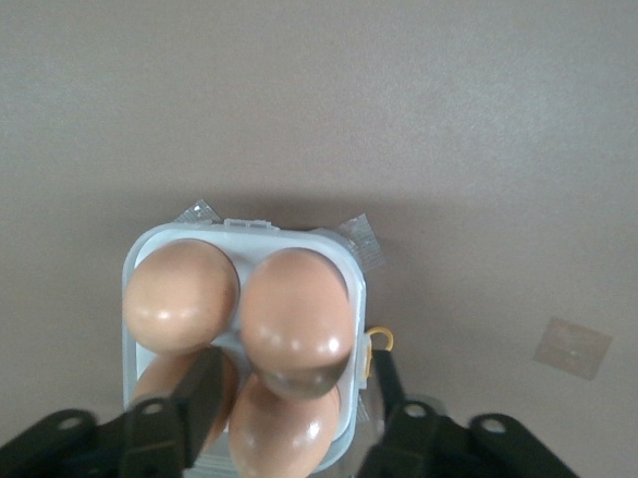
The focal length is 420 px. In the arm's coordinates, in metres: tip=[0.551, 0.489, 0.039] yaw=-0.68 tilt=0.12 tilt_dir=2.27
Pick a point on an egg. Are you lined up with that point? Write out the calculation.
Egg: at (284, 425)
Going straight down, the gripper lands at: (298, 371)
Offset right in the picture ≈ -0.001 m
Offset up in the picture ≈ -0.010 m
Picture right, in the arm's axes = (cos(yaw), sin(yaw)) = (cos(-0.68), sin(-0.68)) = (0.778, -0.629)
Picture up, in the arm's axes = (-sin(yaw), cos(yaw)) = (0.629, 0.778)
Move = offset right × picture right + offset up × picture up = -0.001 × (0.778, -0.629) + (-0.010) × (0.629, 0.778) = (-0.007, -0.007) m
New position = tip + move = (0.551, 0.489) + (-0.007, -0.007) = (0.544, 0.482) m
Distance to move = √((-0.007)² + (-0.007)²) = 0.010 m
Lined up (within 0.02 m)? 0.010 < 0.02, so yes
